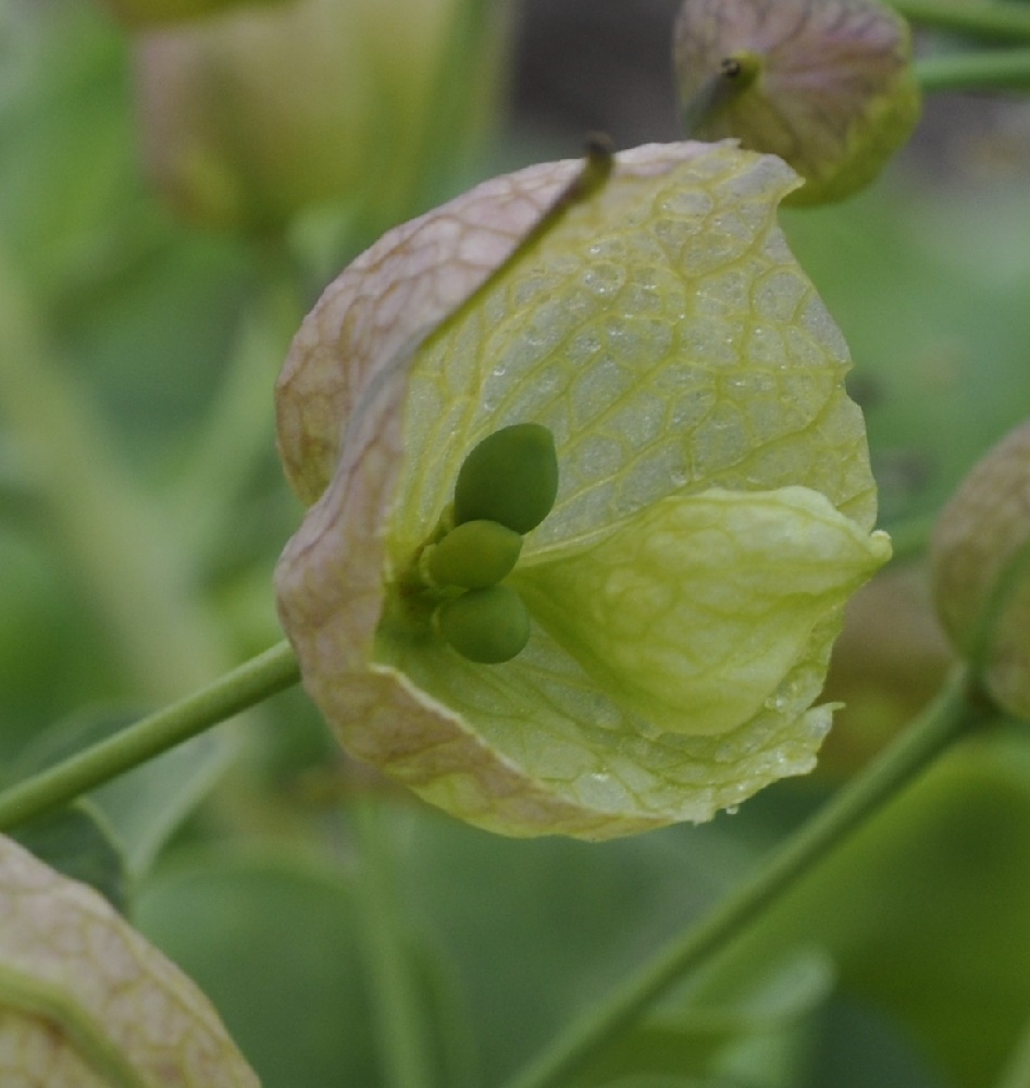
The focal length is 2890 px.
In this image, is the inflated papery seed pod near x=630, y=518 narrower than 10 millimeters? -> No
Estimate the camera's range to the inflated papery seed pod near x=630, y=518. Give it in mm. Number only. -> 109
